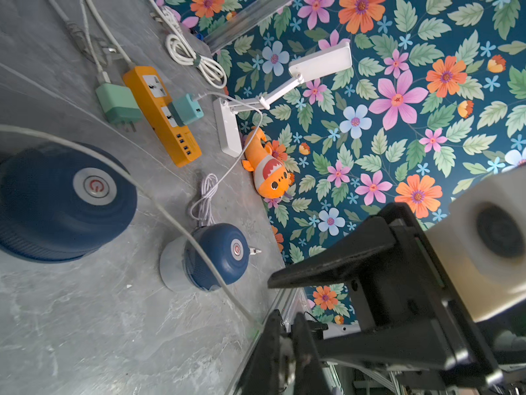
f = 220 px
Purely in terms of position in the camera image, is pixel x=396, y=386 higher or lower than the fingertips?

lower

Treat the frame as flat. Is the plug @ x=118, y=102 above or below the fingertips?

above

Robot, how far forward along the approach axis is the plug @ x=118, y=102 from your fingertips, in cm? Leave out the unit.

27.3

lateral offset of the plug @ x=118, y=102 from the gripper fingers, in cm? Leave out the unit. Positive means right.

-24.3

